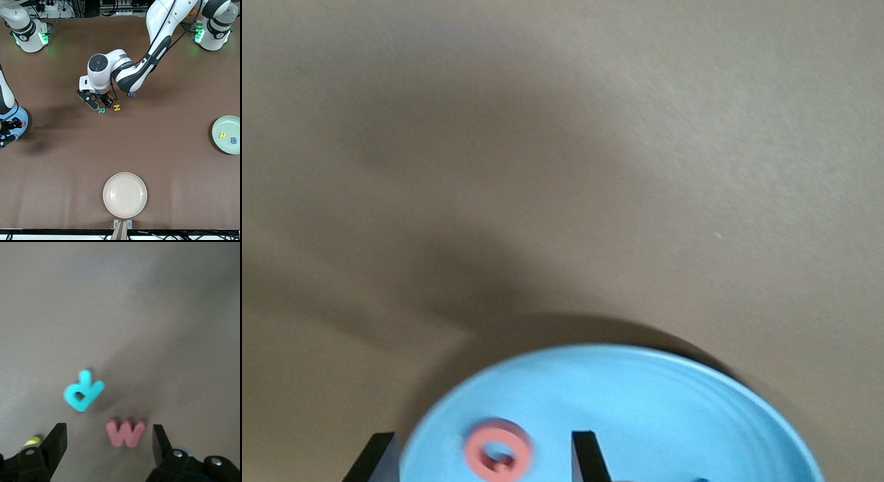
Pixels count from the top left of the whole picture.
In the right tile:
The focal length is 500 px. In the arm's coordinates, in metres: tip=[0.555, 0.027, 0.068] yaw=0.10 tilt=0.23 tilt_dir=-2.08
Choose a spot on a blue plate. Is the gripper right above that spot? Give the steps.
Blue plate: at (745, 450)
Spot straight below the gripper: (509, 363)
Gap right in the image ≈ 0.108 m
Gap up in the image ≈ -0.041 m
Image right, in the arm's axes = (cos(yaw), sin(yaw)) = (cos(0.10), sin(0.10)) = (0.995, 0.100)
Image up, in the arm's axes = (-sin(yaw), cos(yaw)) = (-0.100, 0.995)
Move = gap right × image right + gap up × image up = 0.108 × (0.995, 0.100) + (-0.041) × (-0.100, 0.995) = (0.112, -0.030) m
Goal = tip + move = (0.555, 0.027) + (0.112, -0.030) = (0.667, -0.003) m
Distance to move = √(0.112² + (-0.030)²) = 0.116 m
Lined up (within 0.02 m)? 0.116 ≥ 0.02, so no
